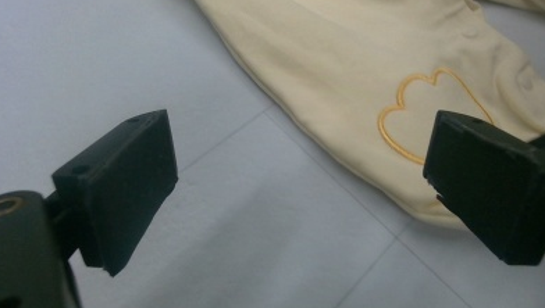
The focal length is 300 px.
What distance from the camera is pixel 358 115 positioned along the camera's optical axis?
5.82 inches

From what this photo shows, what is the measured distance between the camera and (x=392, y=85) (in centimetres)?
15.6

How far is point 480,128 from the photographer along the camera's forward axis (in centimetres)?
7.7

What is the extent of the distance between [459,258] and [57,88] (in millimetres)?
222

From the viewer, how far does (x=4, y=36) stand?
0.604 feet

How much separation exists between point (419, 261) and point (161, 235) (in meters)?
0.113

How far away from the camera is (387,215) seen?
0.139 meters

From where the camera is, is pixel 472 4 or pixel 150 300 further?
pixel 472 4

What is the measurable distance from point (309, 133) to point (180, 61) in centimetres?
9.0

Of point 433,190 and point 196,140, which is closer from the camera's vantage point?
point 433,190

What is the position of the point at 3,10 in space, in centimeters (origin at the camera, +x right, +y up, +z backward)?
(-17.2, 9.2, -19.5)

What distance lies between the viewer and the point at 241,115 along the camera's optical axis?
0.163 m

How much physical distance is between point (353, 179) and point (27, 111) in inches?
6.82

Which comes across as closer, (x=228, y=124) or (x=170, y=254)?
(x=170, y=254)

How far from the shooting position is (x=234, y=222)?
0.446 feet

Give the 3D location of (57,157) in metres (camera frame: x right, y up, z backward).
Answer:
(-0.105, -0.002, -0.148)

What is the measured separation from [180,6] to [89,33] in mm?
59

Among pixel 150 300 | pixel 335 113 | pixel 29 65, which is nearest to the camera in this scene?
pixel 150 300

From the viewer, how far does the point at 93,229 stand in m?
0.064

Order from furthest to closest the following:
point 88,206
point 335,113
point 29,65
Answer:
1. point 29,65
2. point 335,113
3. point 88,206

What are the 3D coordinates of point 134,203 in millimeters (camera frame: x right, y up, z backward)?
(-35, -12, -76)

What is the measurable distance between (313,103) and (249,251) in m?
0.079

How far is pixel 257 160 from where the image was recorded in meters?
0.151
